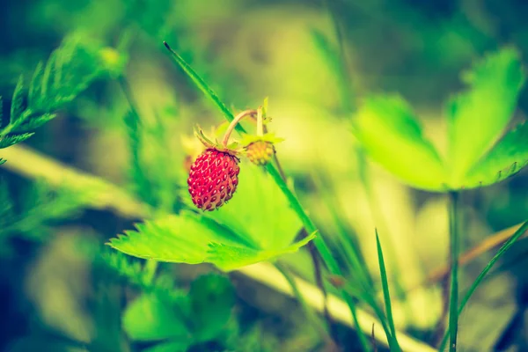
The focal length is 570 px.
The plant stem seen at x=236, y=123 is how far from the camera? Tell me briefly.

Along the camera's viewing axis, the plant stem seen at x=236, y=123 is 4.5 inches out.

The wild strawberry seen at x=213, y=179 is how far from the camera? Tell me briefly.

Along the camera's viewing axis, the wild strawberry seen at x=213, y=179 is 4.7 inches out.

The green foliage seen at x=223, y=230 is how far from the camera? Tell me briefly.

Along the camera's viewing axis, the green foliage seen at x=223, y=230 is 5.0 inches out.

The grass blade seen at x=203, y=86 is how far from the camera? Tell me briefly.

Along the camera's viewing axis, the grass blade seen at x=203, y=86 is 4.3 inches out.

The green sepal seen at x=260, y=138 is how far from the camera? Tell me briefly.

Along the camera's viewing axis, the green sepal seen at x=260, y=138 is 4.4 inches out.

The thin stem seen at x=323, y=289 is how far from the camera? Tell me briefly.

Along the camera's viewing axis, the thin stem seen at x=323, y=289 is 5.2 inches out.

